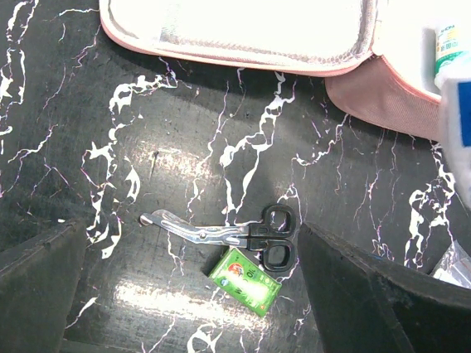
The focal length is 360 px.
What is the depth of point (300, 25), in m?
0.28
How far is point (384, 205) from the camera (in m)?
0.37
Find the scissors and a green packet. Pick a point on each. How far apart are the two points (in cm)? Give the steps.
Scissors: pixel (259, 237), depth: about 32.9 cm
Green packet: pixel (237, 276), depth: about 30.3 cm
Offset in the image plane: about 3.8 cm
Depth offset = 32.9 - 30.3 = 2.6 cm
Straight-line distance = sqrt(offset in the image plane^2 + depth offset^2) = sqrt(3.8^2 + 2.6^2) = 4.6 cm
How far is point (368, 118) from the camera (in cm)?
35.1
